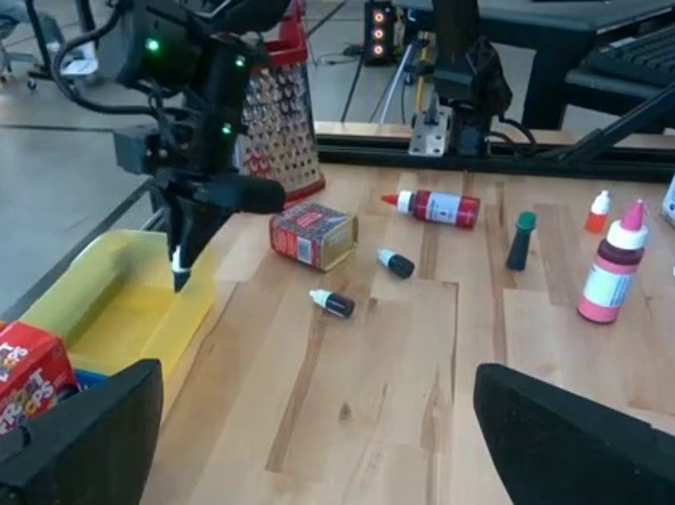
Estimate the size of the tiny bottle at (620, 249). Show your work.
Real size ≈ 9.9 cm
Edge pixels: (593, 320), (640, 201)
Size in the image = √((640 - 593)² + (320 - 201)²) = 128 px
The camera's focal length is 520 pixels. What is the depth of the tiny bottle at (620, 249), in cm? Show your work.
Depth = focal length × real size / size in the image = 520 × 9.9 / 128 = 40.2 cm
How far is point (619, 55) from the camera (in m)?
0.645
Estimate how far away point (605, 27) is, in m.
0.654
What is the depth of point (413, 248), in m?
0.513
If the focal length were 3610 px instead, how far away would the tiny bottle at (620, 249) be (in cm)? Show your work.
Depth = focal length × real size / size in the image = 3610 × 9.9 / 128 = 279.2 cm
